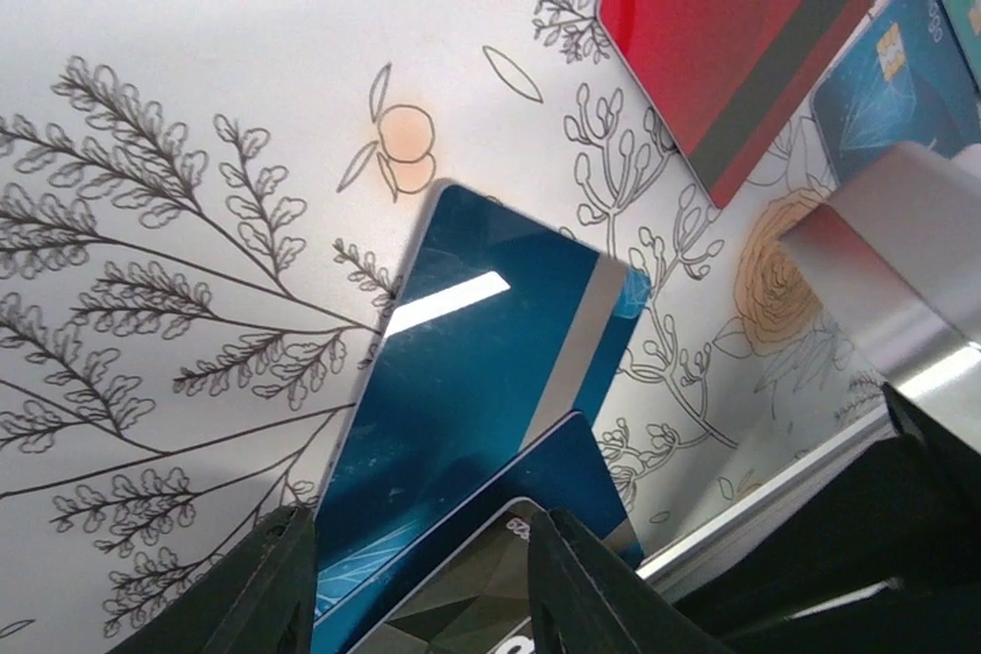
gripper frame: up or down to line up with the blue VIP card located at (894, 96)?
In the end effector's frame, the vertical direction toward the blue VIP card located at (894, 96) is up.
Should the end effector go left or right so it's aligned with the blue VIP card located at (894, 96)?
For the blue VIP card located at (894, 96), it's right.
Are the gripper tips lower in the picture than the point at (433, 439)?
Yes.
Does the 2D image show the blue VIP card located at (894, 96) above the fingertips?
Yes.
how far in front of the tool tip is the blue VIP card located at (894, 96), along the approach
I'd say 0.083 metres.
